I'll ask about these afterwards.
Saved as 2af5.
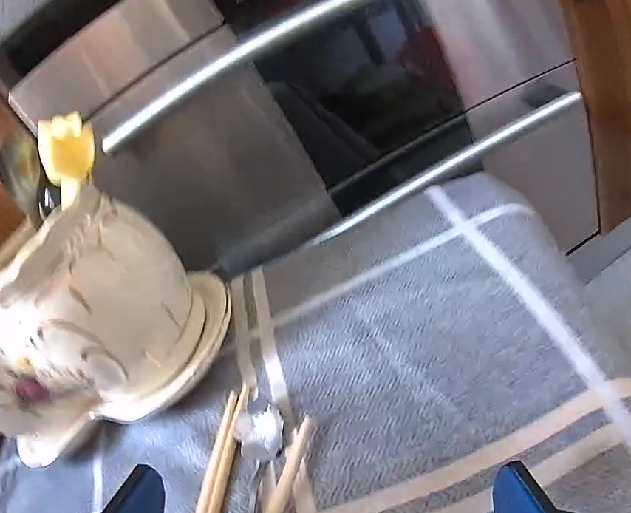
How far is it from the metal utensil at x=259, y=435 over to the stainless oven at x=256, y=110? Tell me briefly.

approx 13.2 inches

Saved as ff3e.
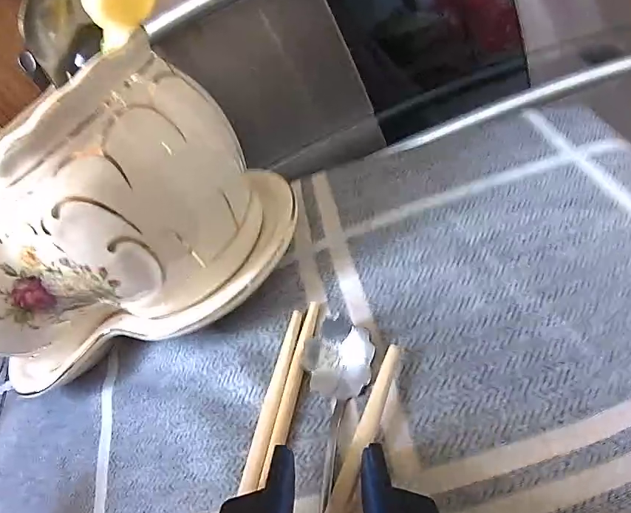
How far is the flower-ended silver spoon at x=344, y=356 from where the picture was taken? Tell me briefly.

About 5.8 inches from the camera.

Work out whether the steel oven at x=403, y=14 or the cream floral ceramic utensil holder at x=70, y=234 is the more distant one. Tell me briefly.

The steel oven is more distant.

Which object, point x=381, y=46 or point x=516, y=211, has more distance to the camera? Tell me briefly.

Point x=381, y=46, by depth.

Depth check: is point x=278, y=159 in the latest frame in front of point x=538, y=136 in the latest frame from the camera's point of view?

No.

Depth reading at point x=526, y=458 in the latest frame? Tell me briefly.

Approximately 4.2 inches.

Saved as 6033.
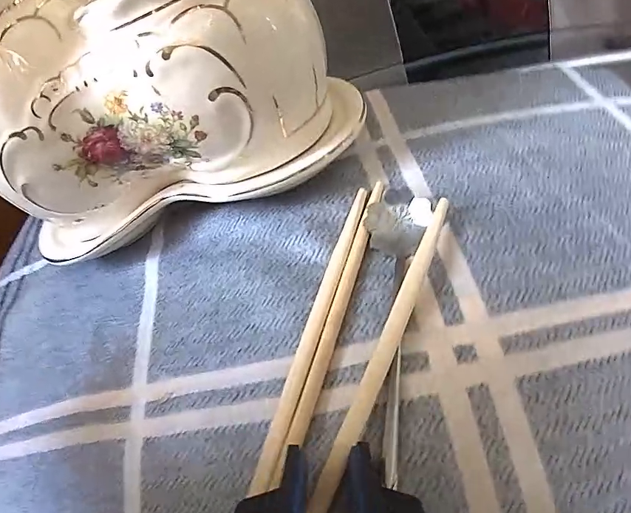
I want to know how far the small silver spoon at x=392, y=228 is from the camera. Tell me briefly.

6.6 inches, roughly.

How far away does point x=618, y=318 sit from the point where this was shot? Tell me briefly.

Looks like 4.8 inches.

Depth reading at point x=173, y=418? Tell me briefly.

5.9 inches from the camera.

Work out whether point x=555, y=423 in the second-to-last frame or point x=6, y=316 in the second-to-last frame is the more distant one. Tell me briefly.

That's point x=6, y=316 in the second-to-last frame.

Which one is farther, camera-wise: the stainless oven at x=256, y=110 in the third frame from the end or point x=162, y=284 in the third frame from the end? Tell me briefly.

I think the stainless oven at x=256, y=110 in the third frame from the end.

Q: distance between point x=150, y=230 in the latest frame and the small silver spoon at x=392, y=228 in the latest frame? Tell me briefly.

5.1 inches

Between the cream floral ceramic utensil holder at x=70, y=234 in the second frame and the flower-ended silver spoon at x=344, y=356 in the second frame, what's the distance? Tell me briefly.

My estimate is 4.0 inches.

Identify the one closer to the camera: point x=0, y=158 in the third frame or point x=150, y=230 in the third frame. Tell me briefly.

Closer: point x=0, y=158 in the third frame

